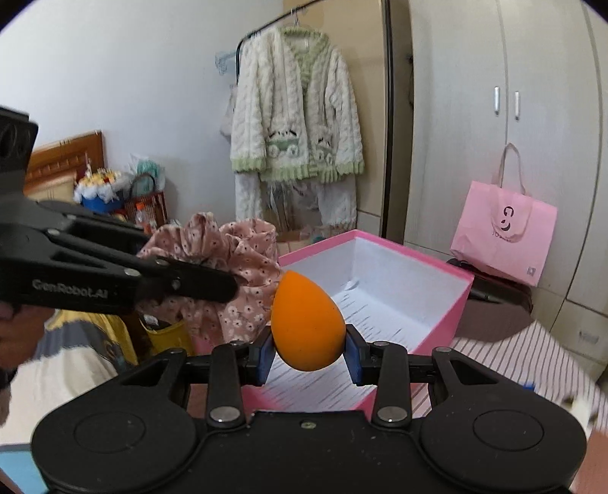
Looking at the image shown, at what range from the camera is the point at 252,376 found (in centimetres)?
9.2

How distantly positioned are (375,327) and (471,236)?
506 millimetres

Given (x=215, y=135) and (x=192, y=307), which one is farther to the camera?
(x=215, y=135)

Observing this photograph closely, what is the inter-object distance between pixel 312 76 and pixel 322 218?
0.562 metres

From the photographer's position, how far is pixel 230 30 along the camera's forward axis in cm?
95.3

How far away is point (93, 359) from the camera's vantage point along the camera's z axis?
0.521 metres

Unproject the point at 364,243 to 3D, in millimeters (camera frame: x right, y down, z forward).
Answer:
(78, -32, 378)

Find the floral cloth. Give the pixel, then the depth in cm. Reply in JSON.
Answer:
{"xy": [232, 262], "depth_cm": 17.5}

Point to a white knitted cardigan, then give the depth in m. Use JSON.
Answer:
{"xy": [296, 125], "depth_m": 0.824}

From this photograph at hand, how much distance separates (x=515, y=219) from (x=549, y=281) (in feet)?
0.800

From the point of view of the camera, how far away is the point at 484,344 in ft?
1.034

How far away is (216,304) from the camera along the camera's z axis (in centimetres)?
16.6

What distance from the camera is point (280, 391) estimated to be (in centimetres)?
26.3

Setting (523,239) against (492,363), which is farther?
(523,239)

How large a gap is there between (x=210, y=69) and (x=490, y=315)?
1.370 metres

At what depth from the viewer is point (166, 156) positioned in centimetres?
108.0

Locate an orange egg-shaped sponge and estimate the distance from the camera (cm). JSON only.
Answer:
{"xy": [306, 321], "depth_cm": 11.7}

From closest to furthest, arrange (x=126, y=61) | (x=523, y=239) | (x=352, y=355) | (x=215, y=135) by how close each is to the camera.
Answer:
(x=352, y=355) < (x=523, y=239) < (x=126, y=61) < (x=215, y=135)

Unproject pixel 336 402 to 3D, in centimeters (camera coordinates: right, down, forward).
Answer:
(2.8, 12.8, 24.7)

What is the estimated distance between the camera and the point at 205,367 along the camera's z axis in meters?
0.086
